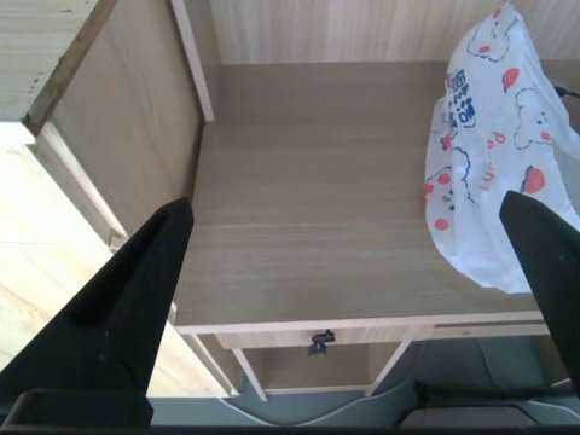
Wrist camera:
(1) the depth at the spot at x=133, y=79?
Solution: About 0.410 m.
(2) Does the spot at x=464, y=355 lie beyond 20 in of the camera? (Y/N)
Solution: Y.
